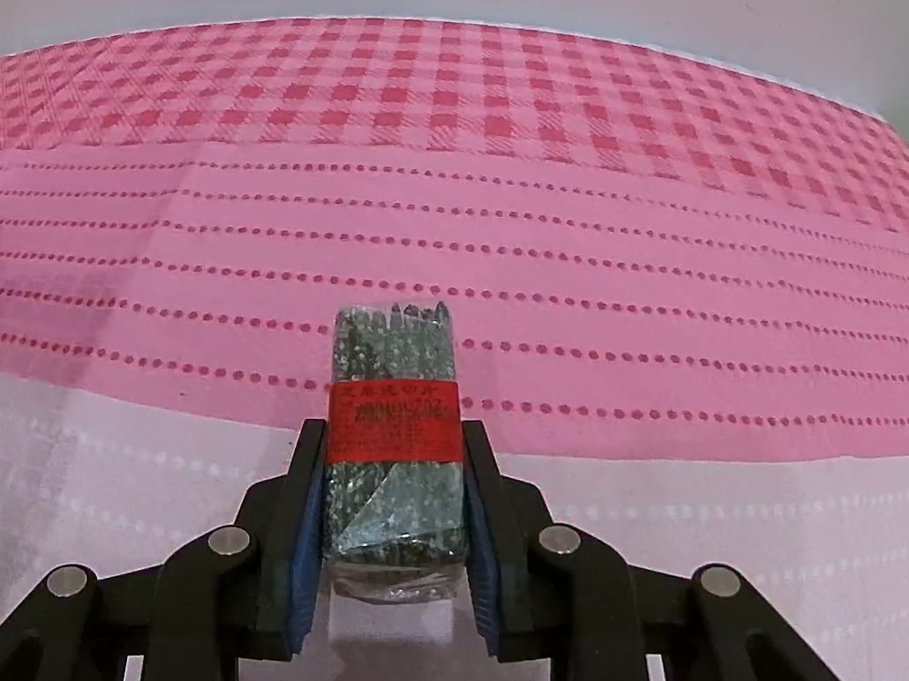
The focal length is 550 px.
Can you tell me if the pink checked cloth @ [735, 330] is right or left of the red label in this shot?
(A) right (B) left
A
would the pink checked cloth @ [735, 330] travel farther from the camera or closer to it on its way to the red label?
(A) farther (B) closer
B
